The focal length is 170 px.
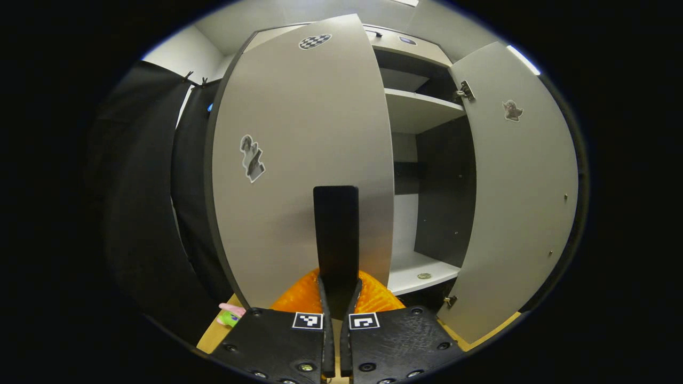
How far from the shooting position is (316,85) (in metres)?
0.185

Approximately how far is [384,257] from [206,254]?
33.32 inches

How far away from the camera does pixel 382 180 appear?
19.6cm

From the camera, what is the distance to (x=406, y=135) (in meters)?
0.477

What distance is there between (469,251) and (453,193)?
0.514ft

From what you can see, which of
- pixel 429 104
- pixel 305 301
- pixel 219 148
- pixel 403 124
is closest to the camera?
pixel 305 301

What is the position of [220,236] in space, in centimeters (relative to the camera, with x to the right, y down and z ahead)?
(-16.8, 6.6, 19.2)

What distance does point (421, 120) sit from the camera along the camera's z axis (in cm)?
33.9

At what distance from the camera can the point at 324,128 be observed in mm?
191

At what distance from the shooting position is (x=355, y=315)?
6.5 cm

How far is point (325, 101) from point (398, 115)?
213 mm

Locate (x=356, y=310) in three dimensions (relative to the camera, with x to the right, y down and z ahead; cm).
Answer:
(1.0, 7.7, 7.9)

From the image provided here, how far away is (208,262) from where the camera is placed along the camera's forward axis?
1.975 feet

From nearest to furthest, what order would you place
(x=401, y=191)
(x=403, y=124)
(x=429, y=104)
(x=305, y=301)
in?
(x=305, y=301), (x=429, y=104), (x=403, y=124), (x=401, y=191)

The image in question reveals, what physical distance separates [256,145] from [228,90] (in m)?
0.133

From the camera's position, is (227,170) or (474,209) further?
(474,209)

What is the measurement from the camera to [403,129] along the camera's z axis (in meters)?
0.421

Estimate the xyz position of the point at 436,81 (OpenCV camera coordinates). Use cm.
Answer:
(25.3, -33.3, 29.1)

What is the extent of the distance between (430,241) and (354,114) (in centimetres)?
43.2

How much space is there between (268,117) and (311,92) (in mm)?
69

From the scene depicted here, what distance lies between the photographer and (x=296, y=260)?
204 millimetres

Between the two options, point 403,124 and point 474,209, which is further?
point 403,124

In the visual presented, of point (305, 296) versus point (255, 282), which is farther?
point (255, 282)
